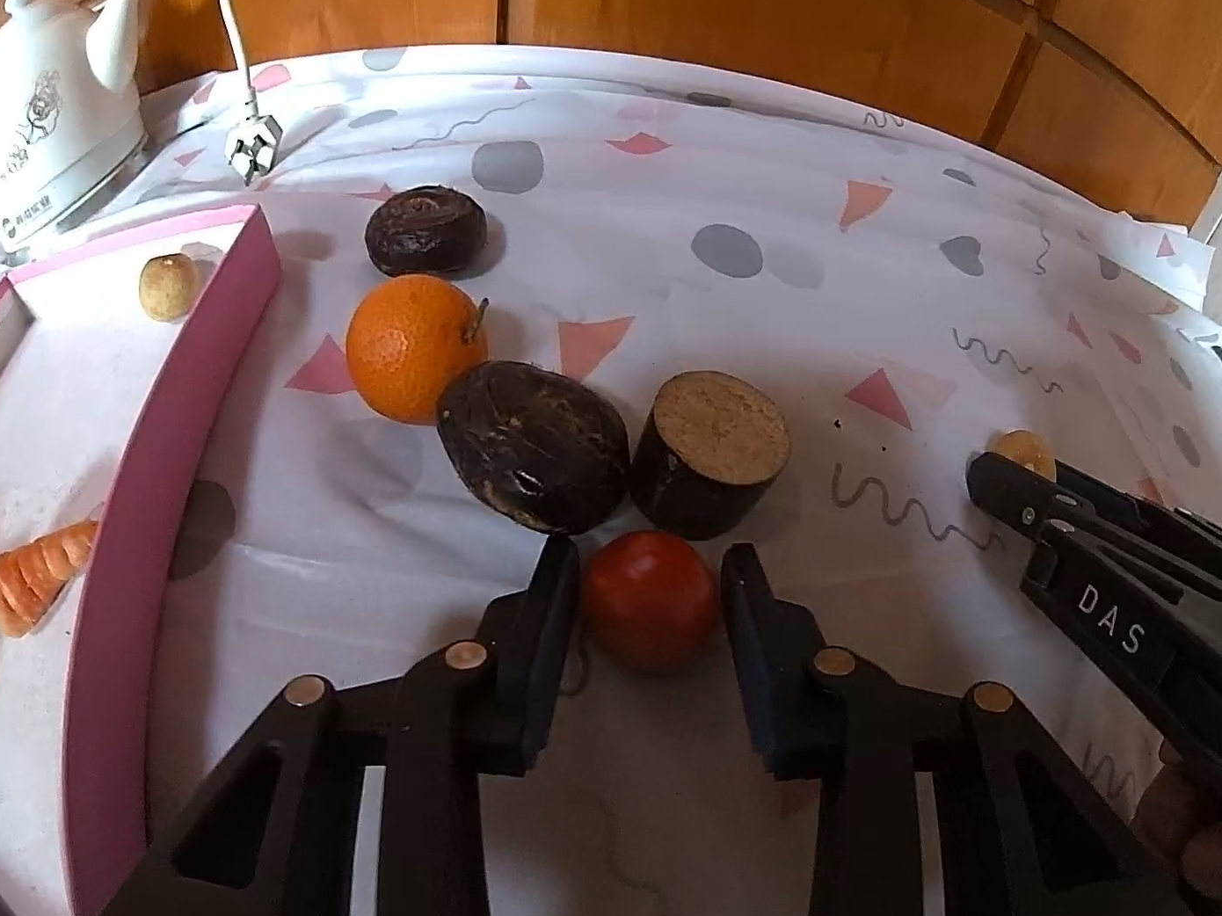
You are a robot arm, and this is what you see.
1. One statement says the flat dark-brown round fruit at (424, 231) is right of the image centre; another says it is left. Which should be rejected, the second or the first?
the first
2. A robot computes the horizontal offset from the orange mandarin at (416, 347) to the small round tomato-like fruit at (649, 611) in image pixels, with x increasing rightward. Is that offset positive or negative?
positive
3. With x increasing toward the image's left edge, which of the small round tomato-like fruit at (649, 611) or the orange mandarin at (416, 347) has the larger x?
the orange mandarin
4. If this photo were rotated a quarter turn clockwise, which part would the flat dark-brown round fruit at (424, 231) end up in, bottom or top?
top
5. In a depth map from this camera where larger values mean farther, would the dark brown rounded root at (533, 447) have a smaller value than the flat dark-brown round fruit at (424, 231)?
yes
